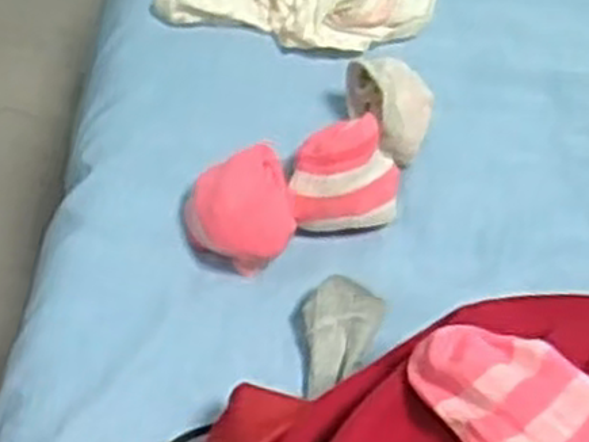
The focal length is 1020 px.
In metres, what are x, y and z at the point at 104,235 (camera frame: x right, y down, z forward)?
(-0.123, 0.009, 0.654)

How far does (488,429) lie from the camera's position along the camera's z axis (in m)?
0.446

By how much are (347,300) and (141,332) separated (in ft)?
0.421

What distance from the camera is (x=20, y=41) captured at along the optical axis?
3.937ft

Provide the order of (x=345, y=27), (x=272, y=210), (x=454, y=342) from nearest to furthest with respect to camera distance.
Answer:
(x=454, y=342) → (x=272, y=210) → (x=345, y=27)

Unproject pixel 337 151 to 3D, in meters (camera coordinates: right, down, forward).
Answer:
(0.025, -0.042, 0.607)

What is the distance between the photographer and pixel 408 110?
653 millimetres

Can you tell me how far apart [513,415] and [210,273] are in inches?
10.09

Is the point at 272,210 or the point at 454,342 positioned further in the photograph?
the point at 272,210

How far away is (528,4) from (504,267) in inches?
8.18

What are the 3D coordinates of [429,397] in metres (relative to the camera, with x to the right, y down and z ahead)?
(0.061, 0.080, 0.468)

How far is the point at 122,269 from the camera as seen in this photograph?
2.114 feet

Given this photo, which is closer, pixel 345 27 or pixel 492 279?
pixel 492 279

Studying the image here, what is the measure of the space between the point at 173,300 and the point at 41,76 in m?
0.627

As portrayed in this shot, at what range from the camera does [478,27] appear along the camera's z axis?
2.386 ft

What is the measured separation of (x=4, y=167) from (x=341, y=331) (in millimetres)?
643

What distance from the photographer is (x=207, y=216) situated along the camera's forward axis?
2.043ft

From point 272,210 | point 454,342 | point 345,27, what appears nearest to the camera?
point 454,342

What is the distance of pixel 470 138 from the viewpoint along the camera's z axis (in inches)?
27.07

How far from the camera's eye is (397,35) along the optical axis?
2.323ft

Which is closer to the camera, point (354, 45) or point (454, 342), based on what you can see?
point (454, 342)

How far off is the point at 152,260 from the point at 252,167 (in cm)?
9.2

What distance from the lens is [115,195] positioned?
66.5 cm
